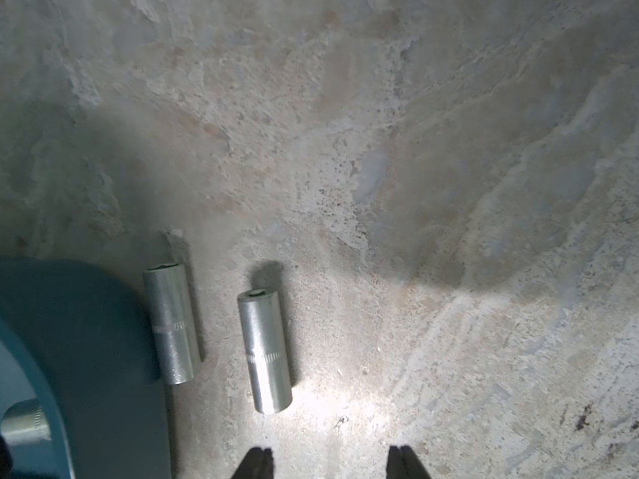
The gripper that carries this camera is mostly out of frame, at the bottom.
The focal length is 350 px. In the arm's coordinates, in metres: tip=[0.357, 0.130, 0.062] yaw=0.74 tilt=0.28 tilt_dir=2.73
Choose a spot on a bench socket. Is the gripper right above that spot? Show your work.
Bench socket: at (172, 329)
Going straight down, the gripper lands at: (338, 365)
Error right in the picture ≈ -0.067 m
Error up in the picture ≈ 0.017 m
Picture right, in the arm's axes = (cos(yaw), sin(yaw)) = (cos(0.74), sin(0.74)) = (0.738, 0.674)
Picture up, in the arm's axes = (-sin(yaw), cos(yaw)) = (-0.674, 0.738)
Move = error right · picture right + error up · picture up = -0.067 · (0.738, 0.674) + 0.017 · (-0.674, 0.738) = (-0.061, -0.033) m
Goal = tip + move = (0.357, 0.130) + (-0.061, -0.033) = (0.296, 0.097) m
Length of the move = √((-0.061)² + (-0.033)²) = 0.069 m
Lined up (within 0.02 m)? 0.069 ≥ 0.02, so no
